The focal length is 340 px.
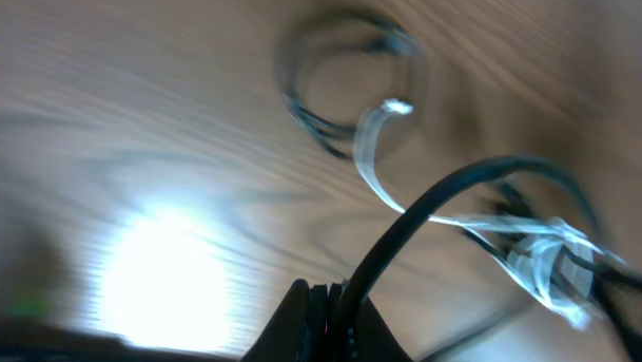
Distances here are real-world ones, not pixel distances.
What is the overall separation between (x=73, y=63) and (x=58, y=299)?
0.667ft

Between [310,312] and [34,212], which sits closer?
[310,312]

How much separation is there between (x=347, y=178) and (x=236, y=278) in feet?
0.501

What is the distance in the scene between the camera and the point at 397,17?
34.3 cm

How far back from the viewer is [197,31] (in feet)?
0.959

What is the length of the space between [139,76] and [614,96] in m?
0.580

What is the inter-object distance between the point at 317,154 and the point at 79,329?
0.901ft

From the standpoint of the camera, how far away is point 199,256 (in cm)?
33.4

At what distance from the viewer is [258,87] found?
317mm

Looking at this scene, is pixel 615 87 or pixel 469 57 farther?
pixel 615 87

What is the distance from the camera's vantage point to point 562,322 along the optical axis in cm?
52.3

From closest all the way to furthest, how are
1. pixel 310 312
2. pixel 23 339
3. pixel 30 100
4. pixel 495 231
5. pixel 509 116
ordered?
pixel 310 312
pixel 30 100
pixel 23 339
pixel 509 116
pixel 495 231

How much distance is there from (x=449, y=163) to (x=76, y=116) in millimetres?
371

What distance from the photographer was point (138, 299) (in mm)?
326

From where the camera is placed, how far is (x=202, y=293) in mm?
344

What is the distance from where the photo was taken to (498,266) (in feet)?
1.499

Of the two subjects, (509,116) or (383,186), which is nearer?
(383,186)

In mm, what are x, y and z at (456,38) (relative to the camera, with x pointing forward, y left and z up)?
(367, -148, 155)

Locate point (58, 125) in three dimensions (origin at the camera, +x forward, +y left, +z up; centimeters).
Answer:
(27.7, 21.2, 4.5)

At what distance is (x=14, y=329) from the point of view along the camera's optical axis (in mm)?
300

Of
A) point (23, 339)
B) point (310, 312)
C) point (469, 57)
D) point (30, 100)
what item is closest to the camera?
point (310, 312)

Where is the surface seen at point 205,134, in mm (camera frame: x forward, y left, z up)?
(312, 105, 42)

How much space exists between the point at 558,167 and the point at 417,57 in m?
0.262
